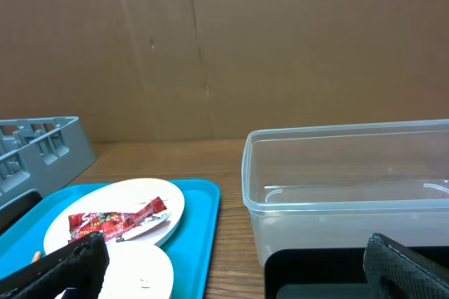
To grasp the white plate near (119,198), the jaws have to slide left.
The left-right offset of the red snack wrapper near (114,223) with respect to the end effector is 163 mm to the left.
The camera sees the white plate near (119,198) at a depth of 432 mm.
The forward distance from the fingertips along the tool axis to the red snack wrapper near (114,223) is 213 mm.
